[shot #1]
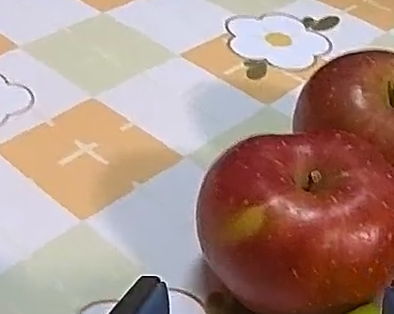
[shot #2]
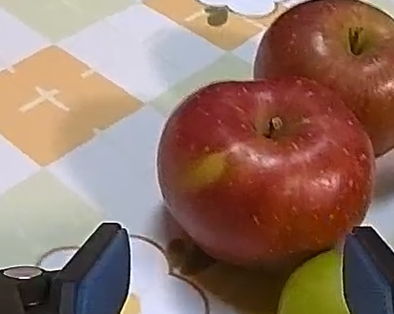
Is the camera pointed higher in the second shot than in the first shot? No
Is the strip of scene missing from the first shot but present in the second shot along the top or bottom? Bottom
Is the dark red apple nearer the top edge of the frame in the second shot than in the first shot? Yes
